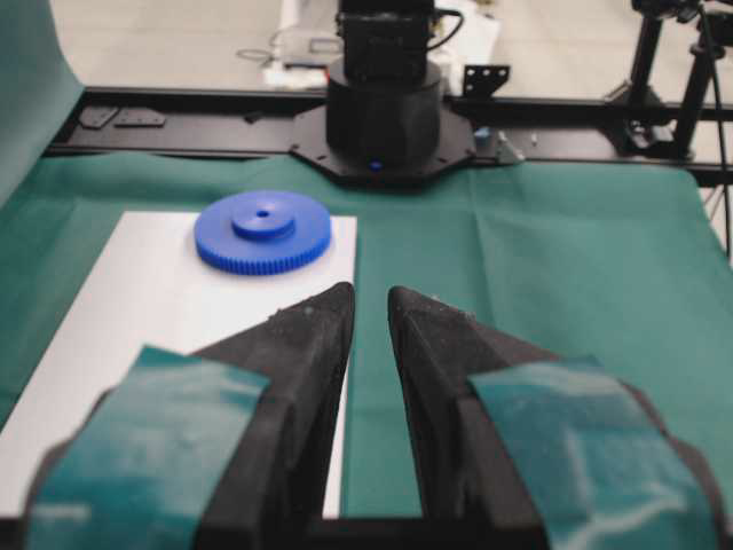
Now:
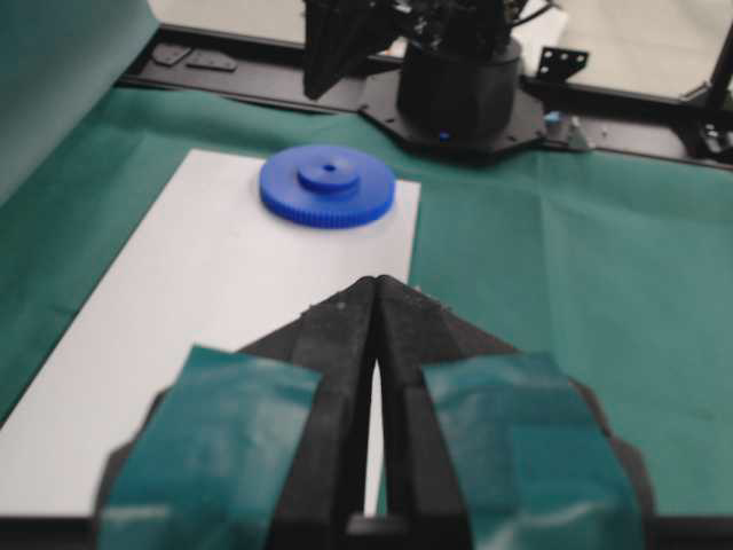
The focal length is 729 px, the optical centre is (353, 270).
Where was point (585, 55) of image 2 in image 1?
[507, 68]
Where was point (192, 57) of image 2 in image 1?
[120, 117]
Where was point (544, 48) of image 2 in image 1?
[466, 67]
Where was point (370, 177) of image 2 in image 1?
[305, 217]
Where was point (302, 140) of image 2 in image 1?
[236, 188]
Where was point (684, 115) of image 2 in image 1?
[609, 115]
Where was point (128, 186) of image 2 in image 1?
[63, 257]
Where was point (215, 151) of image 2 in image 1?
[150, 210]
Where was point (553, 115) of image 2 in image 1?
[483, 131]
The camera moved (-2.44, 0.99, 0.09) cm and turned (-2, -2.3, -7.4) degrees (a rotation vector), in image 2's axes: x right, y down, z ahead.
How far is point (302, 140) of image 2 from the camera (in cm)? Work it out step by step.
In image 1: (236, 188)
Lens distortion: small
Corrected for the turn = (236, 188) rotated by (2, 2.3, 7.4) degrees = (278, 150)
Shift in x = 278 − 302 = -24 px
Pixels from centre = 278 − 353 = -75 px
Depth = (focal length × move right − pixels from centre × move ahead) ÷ shift = (729 × (-2.44) − (-75) × 0.09) ÷ (-24) = (-1778.76 − (-6.75)) ÷ (-24) = -1772.01 ÷ (-24) = 73.8 cm
